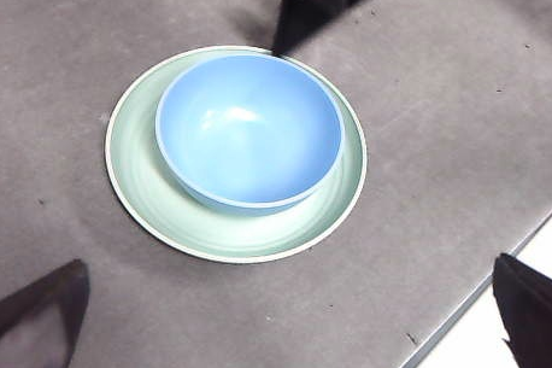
gap fingertips the green plate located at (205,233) ... 28.7 cm
the blue bowl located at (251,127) L-R distance from jaws ... left 3.6 cm
forward gap from the jaw tips along the tool axis to the blue bowl ... 32.7 cm
